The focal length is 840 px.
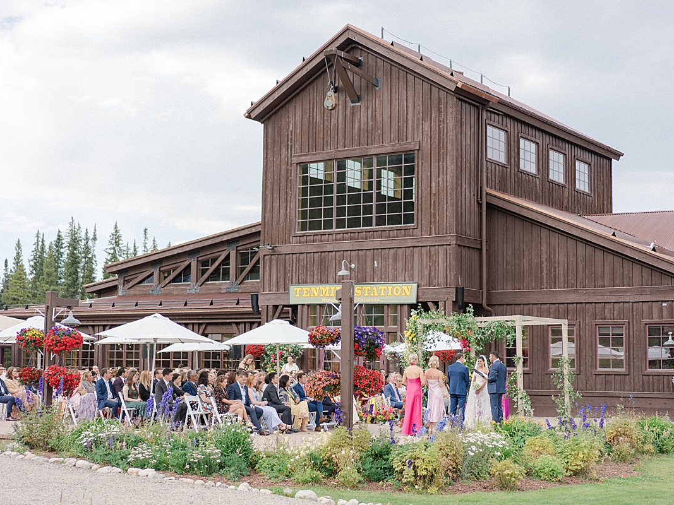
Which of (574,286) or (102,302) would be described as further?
(102,302)

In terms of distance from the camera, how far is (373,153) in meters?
22.1

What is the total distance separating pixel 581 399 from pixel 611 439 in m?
7.27

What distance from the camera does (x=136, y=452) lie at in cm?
1109

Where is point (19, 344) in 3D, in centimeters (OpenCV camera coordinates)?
(-601, 174, 1599)

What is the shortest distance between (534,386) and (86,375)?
10.5 meters

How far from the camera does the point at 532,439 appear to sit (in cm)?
1168

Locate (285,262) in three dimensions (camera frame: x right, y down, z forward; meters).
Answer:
(-1.43, 0.29, 23.32)

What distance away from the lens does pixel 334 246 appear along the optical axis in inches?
885

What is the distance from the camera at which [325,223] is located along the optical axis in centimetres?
2283

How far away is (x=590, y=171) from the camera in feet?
88.8

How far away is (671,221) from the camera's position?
80.6 ft

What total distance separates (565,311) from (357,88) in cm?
794

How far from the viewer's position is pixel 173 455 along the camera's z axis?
426 inches

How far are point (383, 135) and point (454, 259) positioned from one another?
152 inches

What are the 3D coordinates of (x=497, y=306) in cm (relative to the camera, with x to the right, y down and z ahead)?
(411, 138, 2154)

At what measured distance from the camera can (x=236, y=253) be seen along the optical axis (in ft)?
91.9

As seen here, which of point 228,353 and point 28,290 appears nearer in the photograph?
point 228,353

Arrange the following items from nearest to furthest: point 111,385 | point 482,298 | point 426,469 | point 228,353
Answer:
1. point 426,469
2. point 111,385
3. point 482,298
4. point 228,353

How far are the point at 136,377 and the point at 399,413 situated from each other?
5.65 metres

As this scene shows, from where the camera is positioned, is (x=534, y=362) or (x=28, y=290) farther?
(x=28, y=290)

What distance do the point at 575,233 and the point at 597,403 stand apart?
13.3 ft

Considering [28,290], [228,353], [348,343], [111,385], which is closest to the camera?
[348,343]
